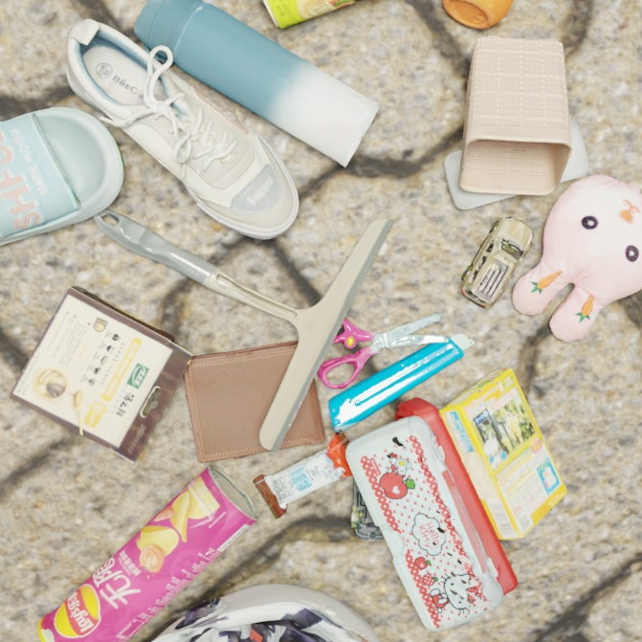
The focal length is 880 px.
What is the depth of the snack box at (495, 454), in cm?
83.0
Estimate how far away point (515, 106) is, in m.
0.733
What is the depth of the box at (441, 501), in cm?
81.4
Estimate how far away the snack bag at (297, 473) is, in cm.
82.7
